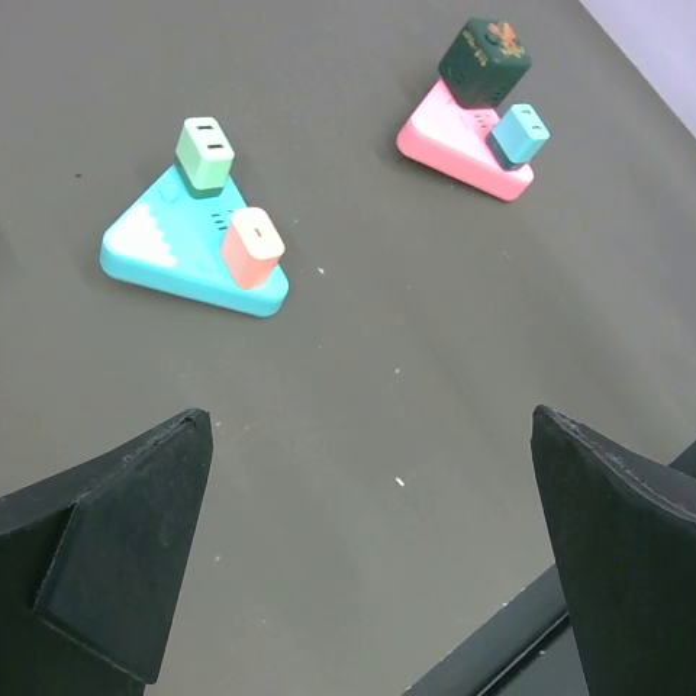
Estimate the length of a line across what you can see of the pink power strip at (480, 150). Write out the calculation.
Actual size ≈ 12.9 cm
Edge pixels: (414, 112), (531, 179)
Size in pixels = sqrt((531 - 414)^2 + (179 - 112)^2) = 135 px
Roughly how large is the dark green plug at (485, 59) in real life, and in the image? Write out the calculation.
Actual size ≈ 8.2 cm
Edge pixels: (455, 97), (513, 26)
Size in pixels = sqrt((513 - 455)^2 + (97 - 26)^2) = 92 px
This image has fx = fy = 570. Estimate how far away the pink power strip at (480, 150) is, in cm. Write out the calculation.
Distance = focal length * actual size / size in pixels = 570 * 12.9 / 135 = 54.5 cm
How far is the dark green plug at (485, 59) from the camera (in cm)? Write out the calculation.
Distance = focal length * actual size / size in pixels = 570 * 8.2 / 92 = 50.8 cm
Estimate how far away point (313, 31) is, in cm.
58.9
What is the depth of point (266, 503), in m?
0.40
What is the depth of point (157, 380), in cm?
41.6
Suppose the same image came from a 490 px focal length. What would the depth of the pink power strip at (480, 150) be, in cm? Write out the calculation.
Distance = focal length * actual size / size in pixels = 490 * 12.9 / 135 = 46.8 cm
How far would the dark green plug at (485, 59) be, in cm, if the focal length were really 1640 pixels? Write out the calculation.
Distance = focal length * actual size / size in pixels = 1640 * 8.2 / 92 = 146.2 cm
